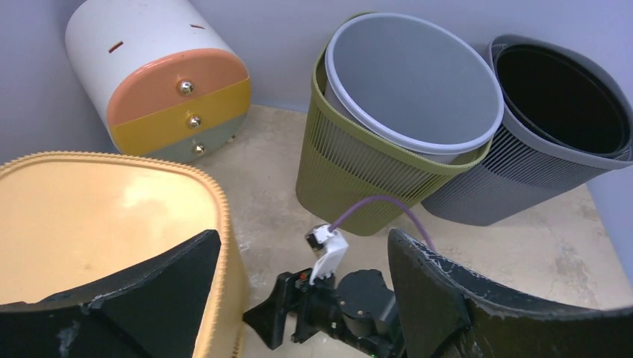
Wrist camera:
lateral correction for the green basket at pixel (354, 167):
Right.
forward reach from the jaw tips to the green basket at pixel (354, 167):
0.23 m.
